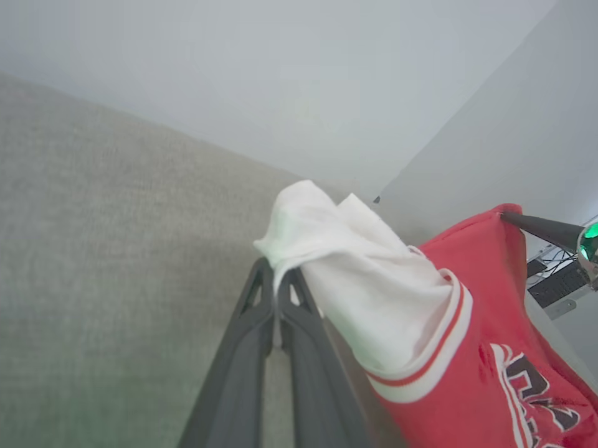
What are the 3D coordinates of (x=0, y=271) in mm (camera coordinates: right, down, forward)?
(-131, 21, 122)

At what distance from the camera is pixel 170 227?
0.18 metres

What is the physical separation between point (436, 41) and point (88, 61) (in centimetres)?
51.6

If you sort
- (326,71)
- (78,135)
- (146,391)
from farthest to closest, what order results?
1. (326,71)
2. (78,135)
3. (146,391)

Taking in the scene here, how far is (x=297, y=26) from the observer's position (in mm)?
416

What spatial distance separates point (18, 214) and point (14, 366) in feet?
0.25

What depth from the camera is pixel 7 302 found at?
116 mm

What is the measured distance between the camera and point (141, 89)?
0.41 m

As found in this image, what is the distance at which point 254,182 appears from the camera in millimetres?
272

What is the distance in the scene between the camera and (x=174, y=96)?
17.13 inches

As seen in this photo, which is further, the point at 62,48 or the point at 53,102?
the point at 62,48

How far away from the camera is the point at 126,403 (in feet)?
0.39

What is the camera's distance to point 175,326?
0.15 metres

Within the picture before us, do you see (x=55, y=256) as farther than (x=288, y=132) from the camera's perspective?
No

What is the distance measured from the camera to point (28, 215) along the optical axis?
0.14 m

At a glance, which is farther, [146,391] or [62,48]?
[62,48]

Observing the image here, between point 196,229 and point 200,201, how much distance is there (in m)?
0.03

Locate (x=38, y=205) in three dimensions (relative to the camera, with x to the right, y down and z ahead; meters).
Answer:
(-0.138, -0.010, 0.150)

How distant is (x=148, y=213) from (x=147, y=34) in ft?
1.06

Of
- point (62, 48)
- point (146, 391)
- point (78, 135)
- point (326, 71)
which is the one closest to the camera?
point (146, 391)

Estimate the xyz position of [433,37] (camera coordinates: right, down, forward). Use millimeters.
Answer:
(211, -295, 475)

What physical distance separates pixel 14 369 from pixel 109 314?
38 millimetres
